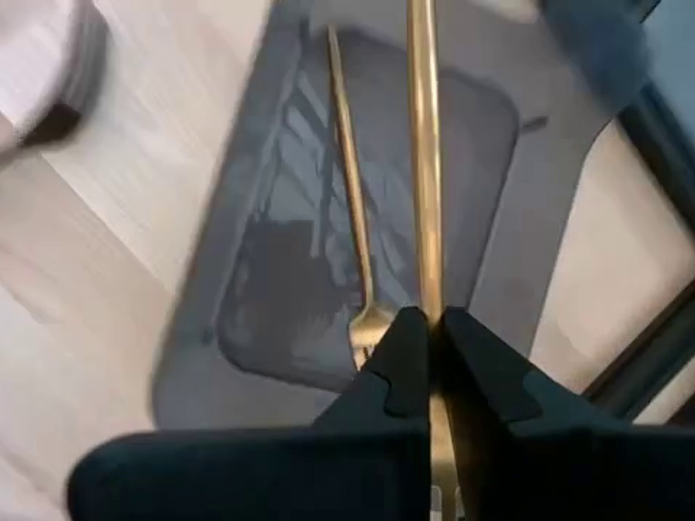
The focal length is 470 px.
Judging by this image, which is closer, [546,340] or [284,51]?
[284,51]

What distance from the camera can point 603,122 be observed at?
25.7cm

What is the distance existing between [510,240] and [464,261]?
29mm

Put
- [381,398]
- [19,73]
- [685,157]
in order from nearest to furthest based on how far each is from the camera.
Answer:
[381,398] → [19,73] → [685,157]

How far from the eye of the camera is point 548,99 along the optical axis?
0.828 ft

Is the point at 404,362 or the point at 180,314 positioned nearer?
the point at 404,362

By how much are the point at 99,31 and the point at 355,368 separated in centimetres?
19.5

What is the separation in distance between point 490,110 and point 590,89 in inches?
2.48

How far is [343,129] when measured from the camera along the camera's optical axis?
0.769 ft

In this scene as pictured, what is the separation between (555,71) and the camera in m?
0.253

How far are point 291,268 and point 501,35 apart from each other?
167 mm

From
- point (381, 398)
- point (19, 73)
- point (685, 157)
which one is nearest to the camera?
point (381, 398)

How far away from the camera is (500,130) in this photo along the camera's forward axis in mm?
248

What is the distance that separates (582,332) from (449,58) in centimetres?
16.9

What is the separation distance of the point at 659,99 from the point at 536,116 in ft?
0.226

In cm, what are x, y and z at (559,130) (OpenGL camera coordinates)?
(11.9, 7.2, -25.4)

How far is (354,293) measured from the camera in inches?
9.35

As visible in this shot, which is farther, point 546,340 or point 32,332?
point 546,340

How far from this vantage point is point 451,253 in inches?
9.68

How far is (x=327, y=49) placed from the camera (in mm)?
232

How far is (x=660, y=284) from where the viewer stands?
0.268 meters

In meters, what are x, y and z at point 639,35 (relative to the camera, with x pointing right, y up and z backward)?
(0.158, 0.122, -0.242)

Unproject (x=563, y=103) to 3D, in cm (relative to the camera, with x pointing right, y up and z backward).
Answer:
(12.1, 8.8, -25.4)
